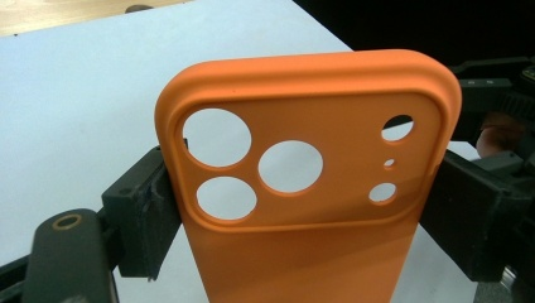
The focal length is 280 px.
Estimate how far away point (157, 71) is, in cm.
30.5
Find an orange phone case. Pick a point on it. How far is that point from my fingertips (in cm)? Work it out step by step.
Where the fingertips would meet: pixel (291, 156), depth ~ 11.2 cm
Orange phone case: pixel (317, 248), depth ~ 9.2 cm
Ahead = object depth - fingertip depth = 9.2 - 11.2 = -2.0 cm
Right of the fingertips ~ 0.7 cm
Down from the fingertips ~ 3.0 cm
Straight-line distance = sqrt(ahead**2 + right**2 + down**2) = sqrt((-2.0)**2 + 0.7**2 + 3.0**2) = 3.7 cm
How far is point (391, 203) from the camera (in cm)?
8.3
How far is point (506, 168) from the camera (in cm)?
13.5
